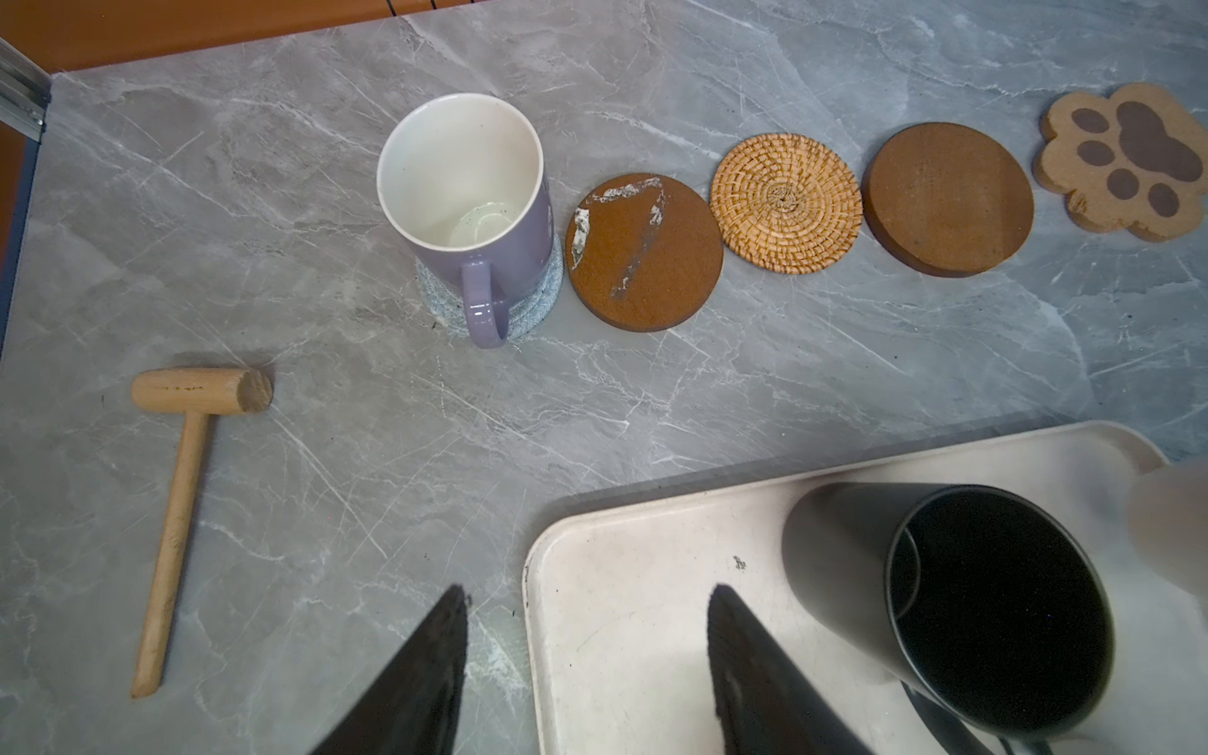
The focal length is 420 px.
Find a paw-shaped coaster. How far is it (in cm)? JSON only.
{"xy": [1088, 168], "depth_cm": 29.9}
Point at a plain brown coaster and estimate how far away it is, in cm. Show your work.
Pixel: (643, 253)
Opposite edges: (609, 180), (677, 323)
Size in the image = √((677 - 609)² + (323 - 180)²) = 158 px
Actual size ≈ 11.0 cm
Depth = focal length · actual size / size in the image = 420 · 11.0 / 158 = 29.2 cm
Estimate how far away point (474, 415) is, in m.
0.281
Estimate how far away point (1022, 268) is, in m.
0.290
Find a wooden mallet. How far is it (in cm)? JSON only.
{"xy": [203, 391], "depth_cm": 26.3}
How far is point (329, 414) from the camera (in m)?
0.285
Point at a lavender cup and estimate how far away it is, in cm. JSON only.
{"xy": [463, 190], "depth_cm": 28.0}
